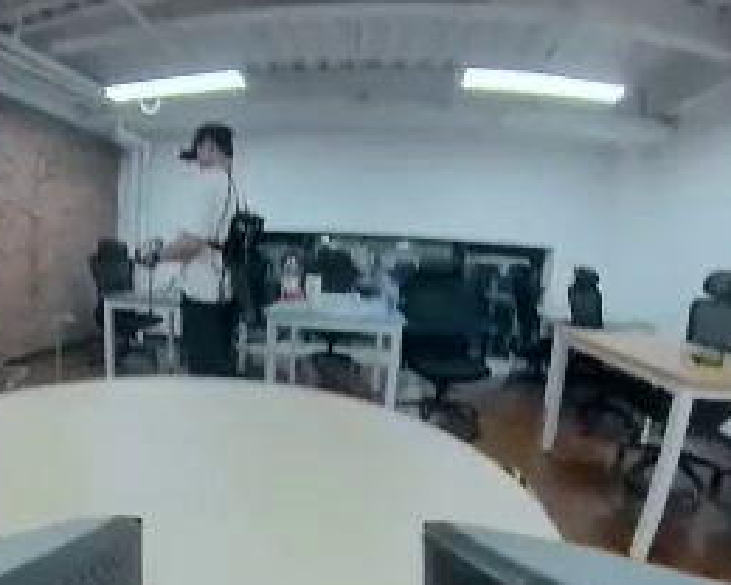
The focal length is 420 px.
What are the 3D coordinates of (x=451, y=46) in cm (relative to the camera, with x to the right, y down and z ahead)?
(79.2, -211.0, 342.9)

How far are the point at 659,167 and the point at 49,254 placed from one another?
18.896ft

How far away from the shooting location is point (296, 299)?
8.047 feet

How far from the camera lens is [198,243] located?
1.697m

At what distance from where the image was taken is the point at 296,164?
4.246 m

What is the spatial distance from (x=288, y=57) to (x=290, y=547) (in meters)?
4.155

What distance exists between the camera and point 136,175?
13.458 ft

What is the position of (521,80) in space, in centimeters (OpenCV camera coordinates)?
(111.8, -146.4, 279.0)

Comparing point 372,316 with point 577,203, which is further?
point 577,203

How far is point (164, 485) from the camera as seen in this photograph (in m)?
0.489

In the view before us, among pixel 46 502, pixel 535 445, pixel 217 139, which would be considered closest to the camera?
pixel 46 502

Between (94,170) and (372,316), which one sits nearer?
(372,316)

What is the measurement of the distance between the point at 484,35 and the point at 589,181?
185.5 centimetres

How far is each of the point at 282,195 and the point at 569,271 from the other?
3.038 m

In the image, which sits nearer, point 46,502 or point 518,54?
point 46,502

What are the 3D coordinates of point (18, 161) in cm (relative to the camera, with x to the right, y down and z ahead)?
(-287.1, -115.9, 275.8)

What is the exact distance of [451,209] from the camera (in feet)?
14.027

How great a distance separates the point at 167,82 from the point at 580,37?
3267 millimetres

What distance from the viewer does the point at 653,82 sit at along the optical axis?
3.522 metres

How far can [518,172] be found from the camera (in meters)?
4.192

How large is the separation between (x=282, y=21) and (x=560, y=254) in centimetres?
337.2

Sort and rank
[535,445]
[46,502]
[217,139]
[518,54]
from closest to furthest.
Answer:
[46,502], [217,139], [535,445], [518,54]

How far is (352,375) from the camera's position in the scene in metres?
3.732
